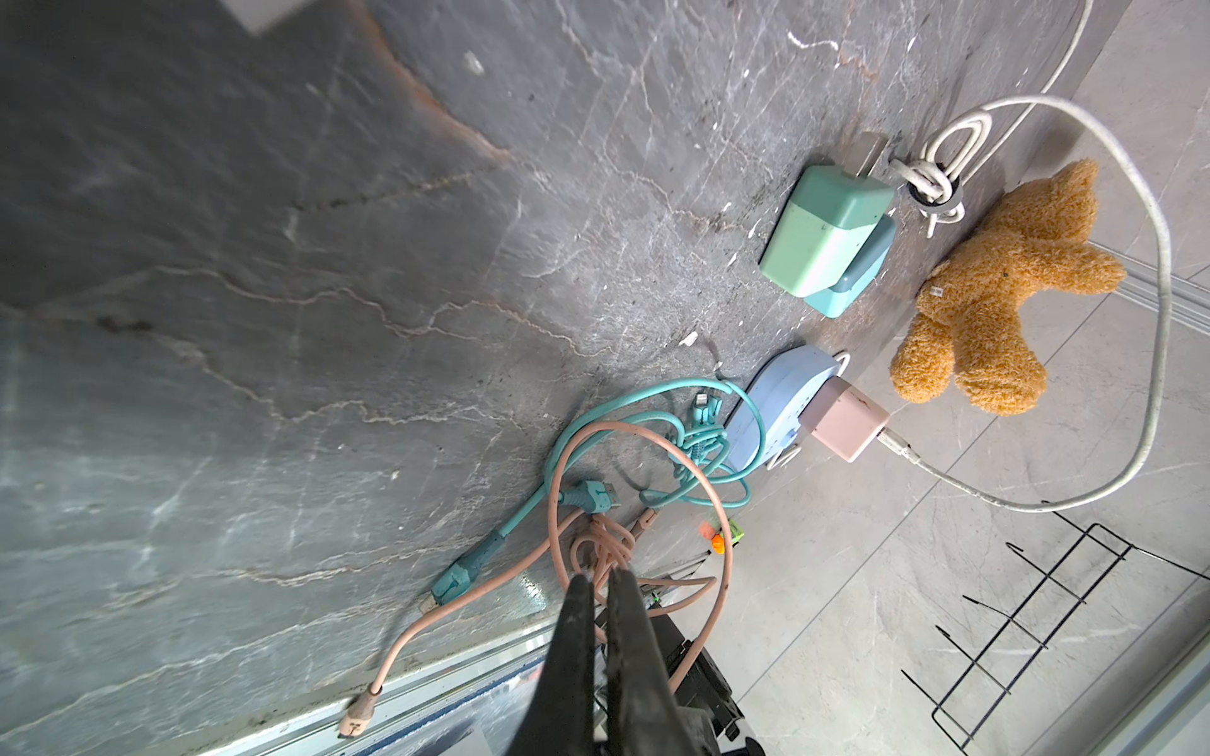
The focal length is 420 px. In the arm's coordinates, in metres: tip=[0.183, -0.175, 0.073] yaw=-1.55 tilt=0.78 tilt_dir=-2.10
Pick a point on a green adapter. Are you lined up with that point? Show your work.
Green adapter: pixel (838, 203)
Going straight down, the gripper lands at: (467, 414)
Error right in the image ≈ 0.151 m
Error up in the image ≈ 0.020 m
Image right, in the arm's axes = (cos(yaw), sin(yaw)) = (cos(-1.55), sin(-1.55)) = (0.021, -1.000)
Image up, in the arm's axes = (-sin(yaw), cos(yaw)) = (1.000, 0.021)
Move = error right × image right + error up × image up = 0.151 × (0.021, -1.000) + 0.020 × (1.000, 0.021) = (0.023, -0.151) m
Target = tip + move = (0.183, -0.175) + (0.023, -0.151) = (0.206, -0.326) m
Length of the move = √(0.023² + (-0.151)²) = 0.153 m
Lined up (within 0.02 m)? 0.153 ≥ 0.02, so no
